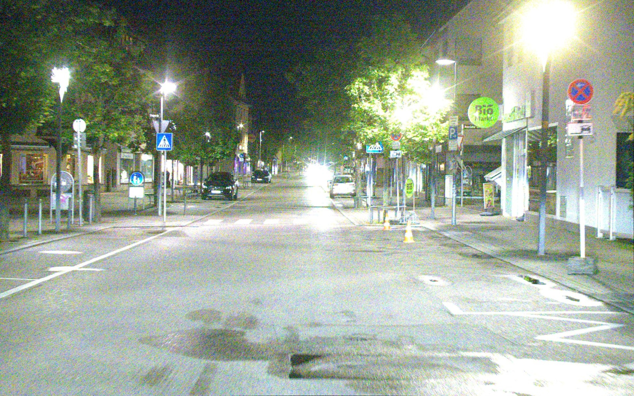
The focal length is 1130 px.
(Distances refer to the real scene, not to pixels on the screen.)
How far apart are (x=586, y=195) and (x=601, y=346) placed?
1947cm

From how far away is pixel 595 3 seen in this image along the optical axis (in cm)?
2901

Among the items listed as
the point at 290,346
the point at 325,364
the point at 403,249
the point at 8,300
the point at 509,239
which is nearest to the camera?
the point at 325,364

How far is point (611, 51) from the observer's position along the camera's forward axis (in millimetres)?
27445

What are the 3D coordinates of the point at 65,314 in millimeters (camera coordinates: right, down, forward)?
(-2857, 1374, 12946)

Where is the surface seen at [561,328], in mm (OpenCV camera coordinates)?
(2570, 1390, 11783)

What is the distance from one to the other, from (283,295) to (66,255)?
827cm

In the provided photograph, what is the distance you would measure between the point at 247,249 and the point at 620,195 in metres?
8.96

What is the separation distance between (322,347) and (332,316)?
7.47 feet

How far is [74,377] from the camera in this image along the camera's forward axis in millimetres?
8912

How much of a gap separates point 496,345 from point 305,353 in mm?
1895

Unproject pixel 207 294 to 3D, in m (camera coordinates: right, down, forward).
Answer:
(-1.45, 1.36, 15.29)

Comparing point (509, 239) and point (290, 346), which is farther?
point (509, 239)

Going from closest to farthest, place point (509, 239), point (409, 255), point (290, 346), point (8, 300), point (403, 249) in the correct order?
point (290, 346), point (8, 300), point (409, 255), point (403, 249), point (509, 239)

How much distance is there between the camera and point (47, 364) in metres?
9.48

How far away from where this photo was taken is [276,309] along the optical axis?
538 inches

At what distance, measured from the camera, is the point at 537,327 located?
11.9 m

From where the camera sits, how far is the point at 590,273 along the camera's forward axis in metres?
17.6

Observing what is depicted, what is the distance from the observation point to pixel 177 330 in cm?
1168

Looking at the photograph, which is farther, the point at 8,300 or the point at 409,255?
the point at 409,255

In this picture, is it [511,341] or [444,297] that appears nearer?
[511,341]

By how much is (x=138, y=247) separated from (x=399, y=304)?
12.4 metres

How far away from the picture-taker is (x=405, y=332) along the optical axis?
11.3 metres
